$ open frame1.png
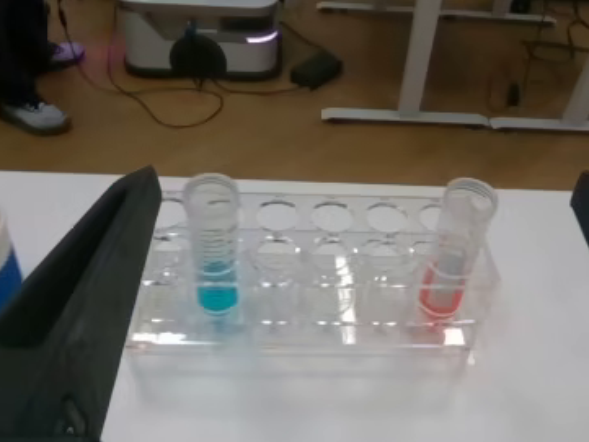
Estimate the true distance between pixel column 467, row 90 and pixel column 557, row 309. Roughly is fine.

1795 millimeters

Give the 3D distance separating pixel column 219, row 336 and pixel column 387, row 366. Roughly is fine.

114 millimeters

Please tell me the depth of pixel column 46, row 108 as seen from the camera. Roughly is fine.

1709 millimeters

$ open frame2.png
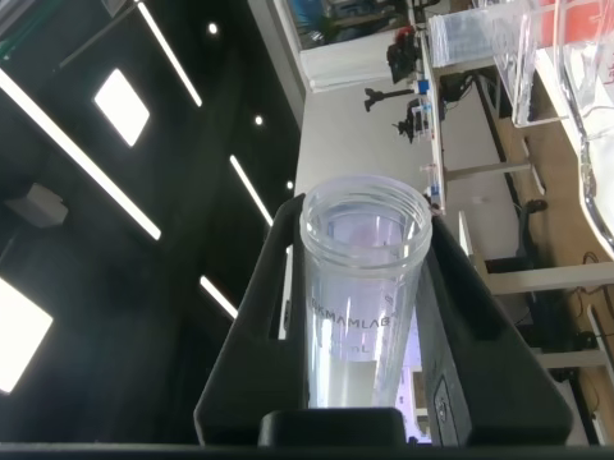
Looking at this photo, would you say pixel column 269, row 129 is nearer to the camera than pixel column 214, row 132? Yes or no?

no

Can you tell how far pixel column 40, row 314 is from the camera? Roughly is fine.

3594 millimeters

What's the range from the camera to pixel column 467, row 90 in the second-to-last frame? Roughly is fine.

2013 millimeters

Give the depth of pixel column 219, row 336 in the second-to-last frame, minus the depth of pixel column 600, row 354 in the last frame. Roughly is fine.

-1759 millimeters

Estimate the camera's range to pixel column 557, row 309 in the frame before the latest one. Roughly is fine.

384 millimeters

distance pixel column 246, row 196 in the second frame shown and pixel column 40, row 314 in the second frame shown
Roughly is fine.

3188 millimeters

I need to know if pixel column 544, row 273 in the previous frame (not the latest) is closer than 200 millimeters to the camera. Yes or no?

no

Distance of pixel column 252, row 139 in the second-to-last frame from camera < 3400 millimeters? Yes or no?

yes

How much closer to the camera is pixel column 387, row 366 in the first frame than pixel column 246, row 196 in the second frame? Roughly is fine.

5839 millimeters

